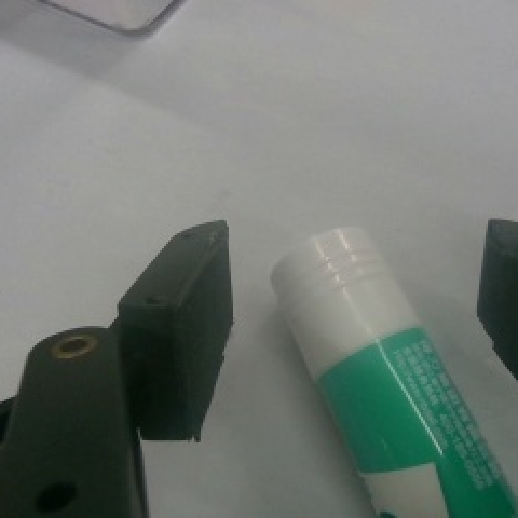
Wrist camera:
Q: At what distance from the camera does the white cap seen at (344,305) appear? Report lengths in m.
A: 0.09
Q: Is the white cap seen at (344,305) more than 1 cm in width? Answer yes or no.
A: yes
